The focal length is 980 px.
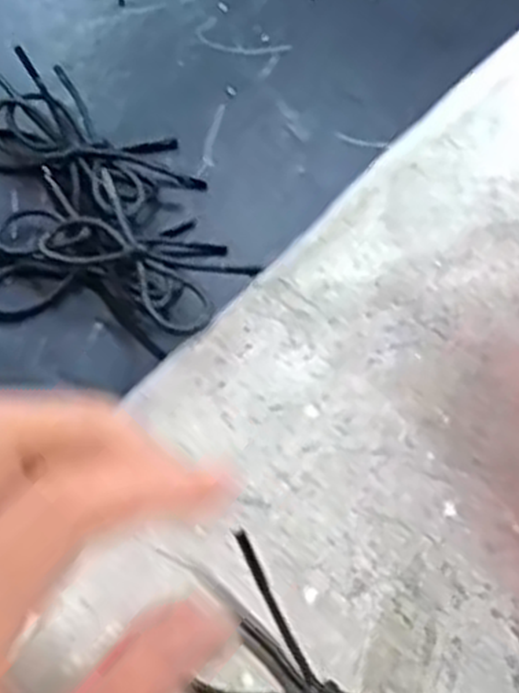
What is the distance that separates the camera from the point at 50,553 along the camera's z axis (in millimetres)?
198

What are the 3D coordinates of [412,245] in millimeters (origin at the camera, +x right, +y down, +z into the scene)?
(50, -34, 328)

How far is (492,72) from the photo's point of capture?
364 mm

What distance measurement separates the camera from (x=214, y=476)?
0.220m

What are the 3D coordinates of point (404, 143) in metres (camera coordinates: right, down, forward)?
(0.050, -0.072, 0.347)

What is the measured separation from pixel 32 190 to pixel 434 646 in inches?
8.10

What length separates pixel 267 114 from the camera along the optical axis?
1.262 ft

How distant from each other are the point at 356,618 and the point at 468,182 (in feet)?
0.494

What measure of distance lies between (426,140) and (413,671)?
0.174 meters

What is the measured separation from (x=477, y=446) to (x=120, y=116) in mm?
186

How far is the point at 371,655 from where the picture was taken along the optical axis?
0.891ft

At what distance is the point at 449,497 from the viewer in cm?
29.2

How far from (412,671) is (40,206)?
7.82 inches

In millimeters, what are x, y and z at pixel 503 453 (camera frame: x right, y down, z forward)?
(70, 30, 300)

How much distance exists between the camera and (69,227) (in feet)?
1.119

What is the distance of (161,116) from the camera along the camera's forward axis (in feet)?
1.255

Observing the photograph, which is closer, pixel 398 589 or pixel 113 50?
pixel 398 589

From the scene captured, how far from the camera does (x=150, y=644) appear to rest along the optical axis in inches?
8.55

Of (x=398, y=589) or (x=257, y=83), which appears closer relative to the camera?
(x=398, y=589)

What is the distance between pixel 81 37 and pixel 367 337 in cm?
19.1
